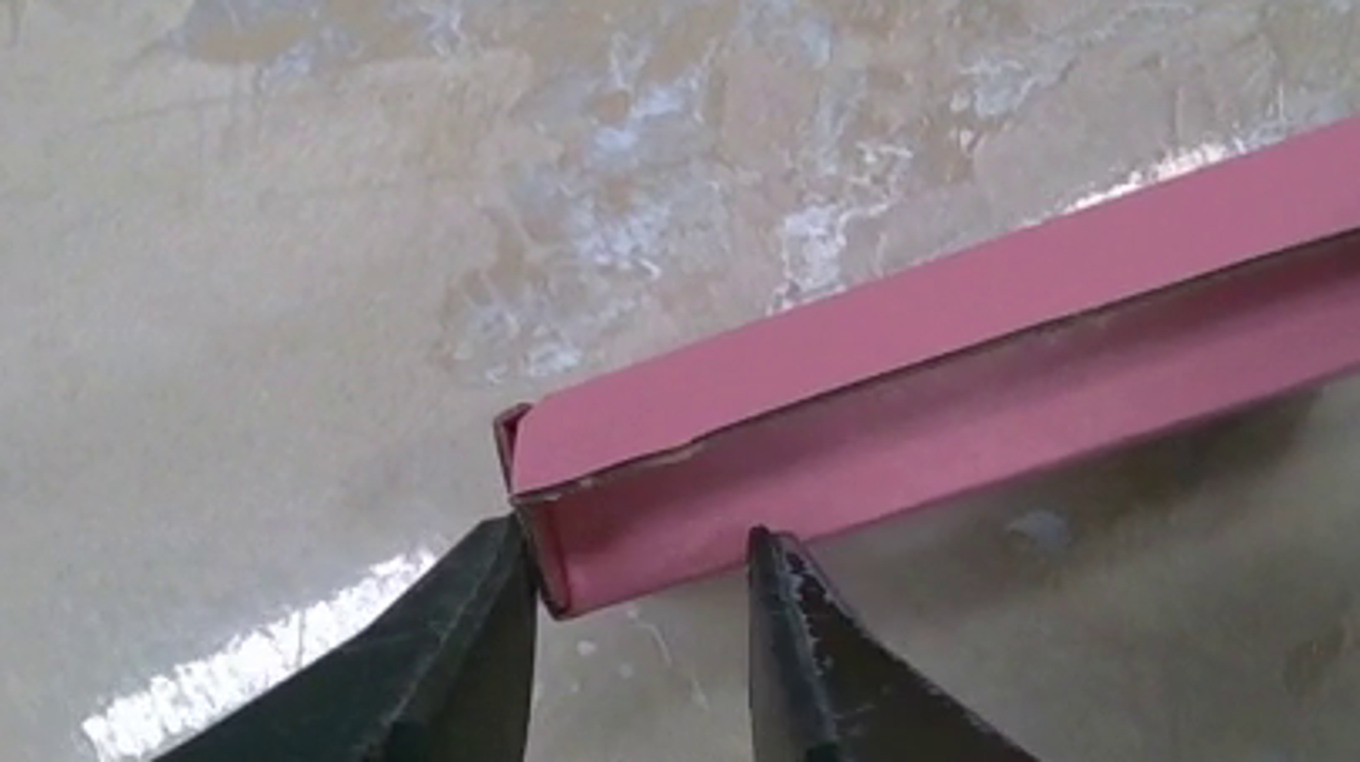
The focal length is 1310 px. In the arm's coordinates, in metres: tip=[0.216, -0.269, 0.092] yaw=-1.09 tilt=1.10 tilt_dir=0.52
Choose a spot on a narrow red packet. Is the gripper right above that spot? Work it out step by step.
Narrow red packet: pixel (1321, 256)
Going straight down, the gripper lands at: (645, 562)
Error right in the picture ≈ 0.078 m
Error up in the picture ≈ 0.033 m
Picture right, in the arm's axes = (cos(yaw), sin(yaw)) = (cos(-1.09), sin(-1.09)) = (0.462, -0.887)
Picture up, in the arm's axes = (-sin(yaw), cos(yaw)) = (0.887, 0.462)
Move = error right · picture right + error up · picture up = 0.078 · (0.462, -0.887) + 0.033 · (0.887, 0.462) = (0.065, -0.054) m
Target = tip + move = (0.216, -0.269) + (0.065, -0.054) = (0.281, -0.323) m
Length of the move = √(0.065² + (-0.054)²) = 0.085 m
Lined up (within 0.02 m)? 0.085 ≥ 0.02, so no
